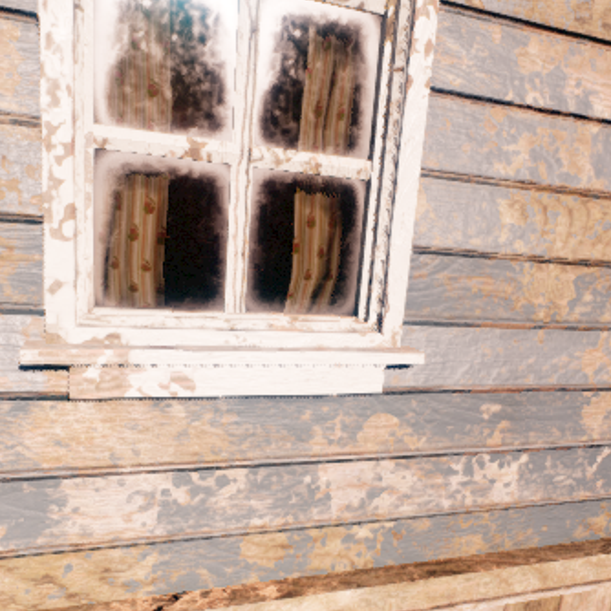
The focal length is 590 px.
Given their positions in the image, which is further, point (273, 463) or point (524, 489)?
point (524, 489)

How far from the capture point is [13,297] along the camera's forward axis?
1.40 meters

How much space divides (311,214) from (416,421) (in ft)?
2.34

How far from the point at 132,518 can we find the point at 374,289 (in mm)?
929

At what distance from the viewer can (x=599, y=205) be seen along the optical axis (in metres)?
1.92

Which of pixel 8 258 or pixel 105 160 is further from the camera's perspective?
pixel 105 160

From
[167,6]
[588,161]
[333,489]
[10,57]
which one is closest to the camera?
[10,57]

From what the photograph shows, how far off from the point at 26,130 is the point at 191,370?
26.1 inches

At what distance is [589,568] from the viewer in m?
2.00

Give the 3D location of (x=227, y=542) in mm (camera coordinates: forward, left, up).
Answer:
(1667, 230, -704)

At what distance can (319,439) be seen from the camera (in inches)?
67.0

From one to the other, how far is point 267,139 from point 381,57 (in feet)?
26.7

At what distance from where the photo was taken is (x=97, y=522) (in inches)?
60.2

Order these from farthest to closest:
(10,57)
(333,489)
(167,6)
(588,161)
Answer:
(588,161)
(333,489)
(167,6)
(10,57)

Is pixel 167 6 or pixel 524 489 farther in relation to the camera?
pixel 524 489

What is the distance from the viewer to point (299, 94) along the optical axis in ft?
31.5

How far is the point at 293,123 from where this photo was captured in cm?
962

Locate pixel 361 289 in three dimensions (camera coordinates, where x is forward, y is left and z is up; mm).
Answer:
(1726, -163, 37)

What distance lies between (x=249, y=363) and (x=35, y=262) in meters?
0.56

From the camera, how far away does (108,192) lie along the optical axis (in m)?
1.60

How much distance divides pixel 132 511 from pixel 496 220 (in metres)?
1.35

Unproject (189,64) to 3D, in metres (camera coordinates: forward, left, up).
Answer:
(9.02, 1.70, 3.47)

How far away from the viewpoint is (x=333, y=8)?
1721 millimetres
